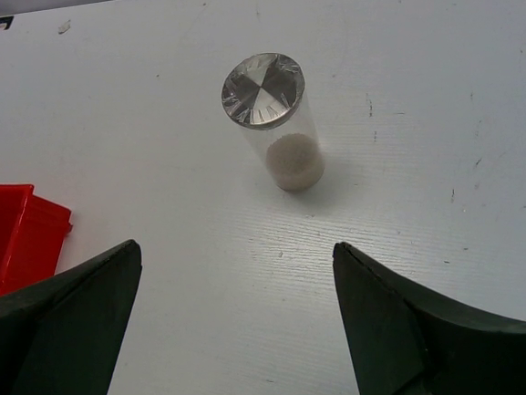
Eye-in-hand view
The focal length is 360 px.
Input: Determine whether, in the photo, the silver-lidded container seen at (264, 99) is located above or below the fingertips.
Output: above
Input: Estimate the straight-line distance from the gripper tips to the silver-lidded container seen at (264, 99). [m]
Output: about 0.167 metres
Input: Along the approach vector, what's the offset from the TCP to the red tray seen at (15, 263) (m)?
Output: about 0.132 metres
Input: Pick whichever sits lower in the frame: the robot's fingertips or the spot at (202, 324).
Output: the spot at (202, 324)
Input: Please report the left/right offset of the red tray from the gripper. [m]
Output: left 0.274 metres
